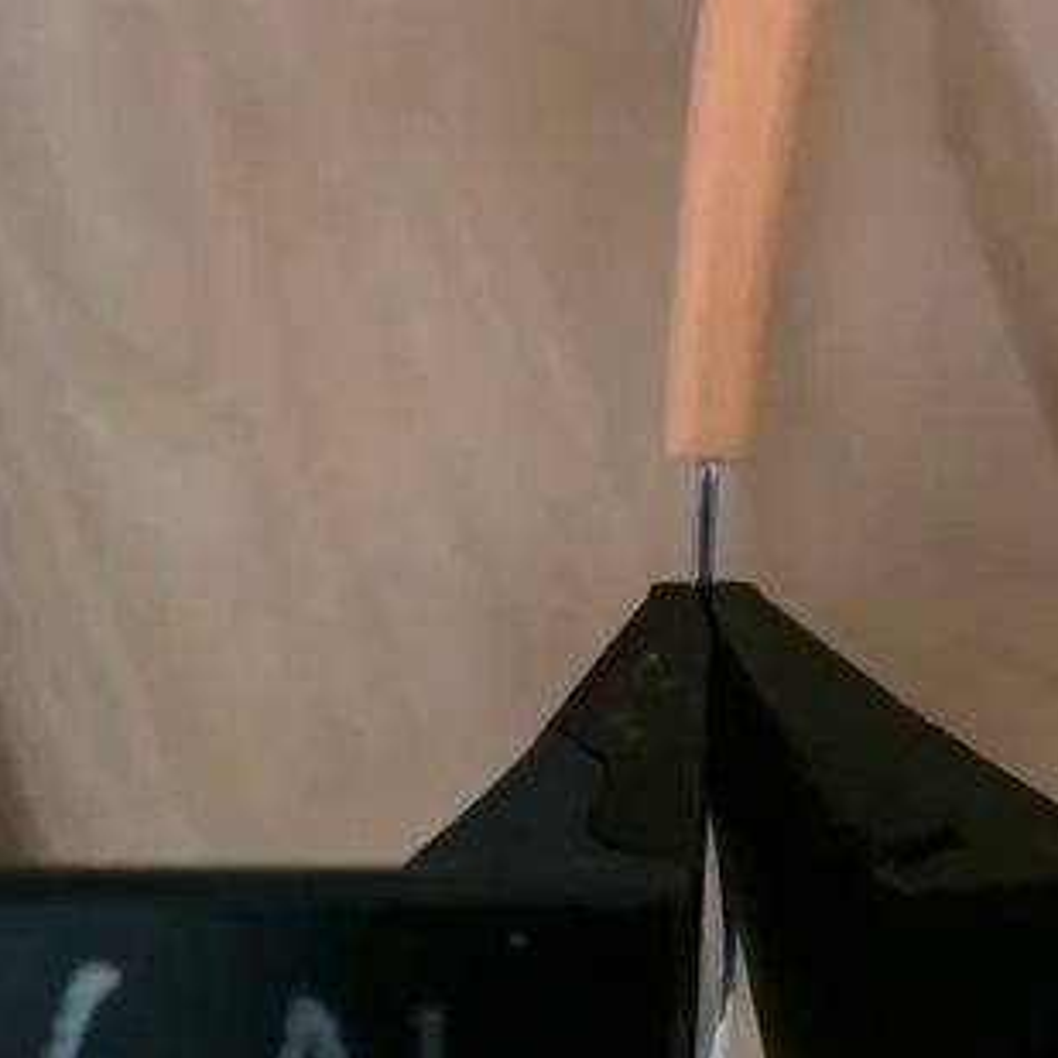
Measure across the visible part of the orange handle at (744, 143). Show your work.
Real span ≈ 1.1 cm
Edge pixels: (690, 137), (789, 148)
Span in pixels = √((789 - 690)² + (148 - 137)²) = 100 px
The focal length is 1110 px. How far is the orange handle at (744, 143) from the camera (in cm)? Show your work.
Depth = focal length × real span / span in pixels = 1110 × 1.1 / 100 = 12.2 cm
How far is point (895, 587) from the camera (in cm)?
12.3
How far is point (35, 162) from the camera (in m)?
0.154
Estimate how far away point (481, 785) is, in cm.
13.5
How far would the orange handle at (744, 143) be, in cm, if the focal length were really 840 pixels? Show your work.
Depth = focal length × real span / span in pixels = 840 × 1.1 / 100 = 9.2 cm
